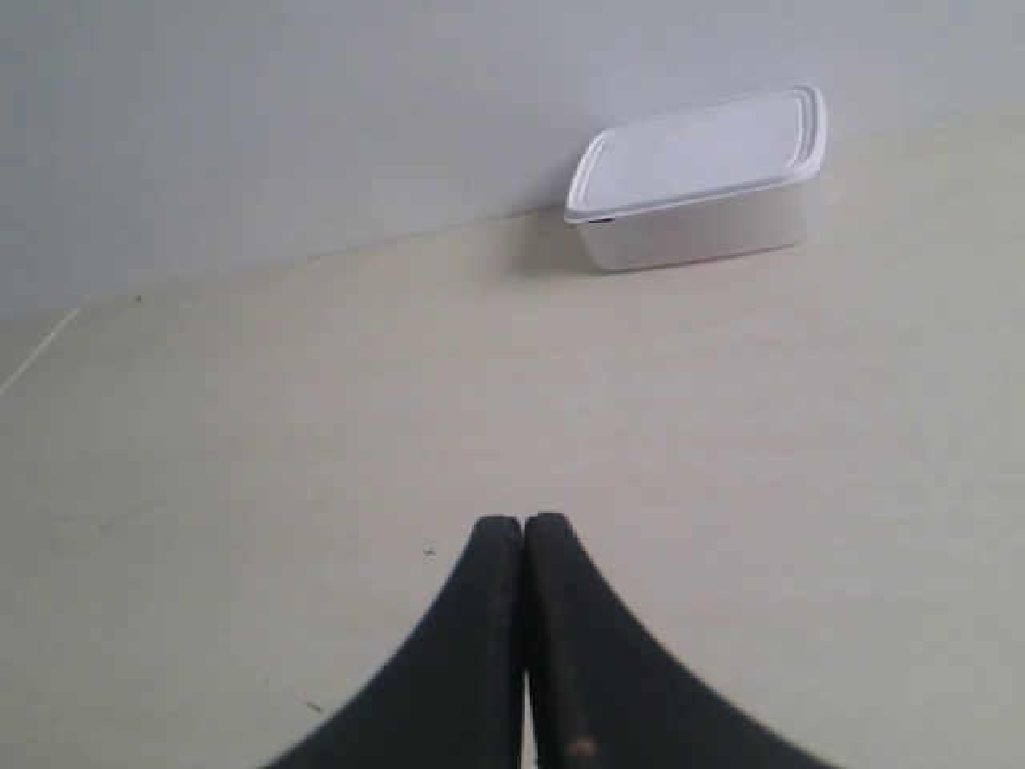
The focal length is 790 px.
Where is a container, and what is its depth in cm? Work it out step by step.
Pixel: (707, 183)
Endpoints: (565, 208), (822, 160)
Size in the image = √((822 − 565)² + (208 − 160)²) = 261 px
Real size ≈ 18.4 cm
Distance from the camera = focal length × real size / size in the image = 790 × 18.4 / 261 = 55.7 cm
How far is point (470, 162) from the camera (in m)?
0.734
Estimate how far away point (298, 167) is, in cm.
78.4
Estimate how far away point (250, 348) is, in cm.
77.7
